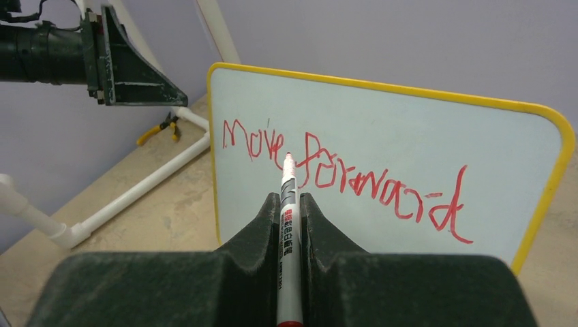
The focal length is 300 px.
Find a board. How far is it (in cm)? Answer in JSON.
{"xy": [432, 166], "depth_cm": 23.1}
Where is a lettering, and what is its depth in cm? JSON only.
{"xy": [396, 193], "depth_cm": 25.5}
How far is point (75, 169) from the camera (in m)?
0.68
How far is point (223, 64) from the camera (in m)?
0.34
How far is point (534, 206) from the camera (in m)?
0.20
